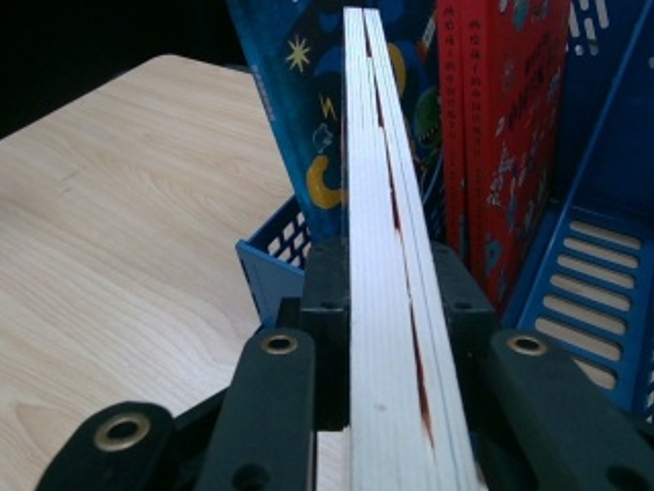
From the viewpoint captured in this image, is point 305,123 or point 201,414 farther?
point 305,123

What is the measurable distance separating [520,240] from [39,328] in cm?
38.0

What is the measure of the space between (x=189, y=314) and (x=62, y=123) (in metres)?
0.389

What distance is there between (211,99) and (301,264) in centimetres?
35.3

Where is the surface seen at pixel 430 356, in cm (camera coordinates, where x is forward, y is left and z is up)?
(7.0, -1.7, -1.8)

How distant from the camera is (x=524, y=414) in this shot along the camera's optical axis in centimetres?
5.8

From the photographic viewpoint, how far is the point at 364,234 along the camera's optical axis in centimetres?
9.0

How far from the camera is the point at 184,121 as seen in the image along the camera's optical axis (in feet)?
1.844

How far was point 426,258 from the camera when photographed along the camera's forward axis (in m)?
0.085

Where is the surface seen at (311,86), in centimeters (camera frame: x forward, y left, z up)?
(23.7, 0.8, 8.5)

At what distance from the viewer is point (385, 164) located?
0.109 meters

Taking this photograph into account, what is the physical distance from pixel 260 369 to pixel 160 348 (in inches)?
11.92

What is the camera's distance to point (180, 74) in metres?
0.656

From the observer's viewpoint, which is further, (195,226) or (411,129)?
(195,226)

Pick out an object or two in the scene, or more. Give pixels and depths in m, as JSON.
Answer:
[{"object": "red book", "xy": [495, 123], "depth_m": 0.209}]

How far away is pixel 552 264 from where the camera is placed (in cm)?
35.7

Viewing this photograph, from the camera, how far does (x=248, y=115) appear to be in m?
0.562

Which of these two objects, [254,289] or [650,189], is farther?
[650,189]
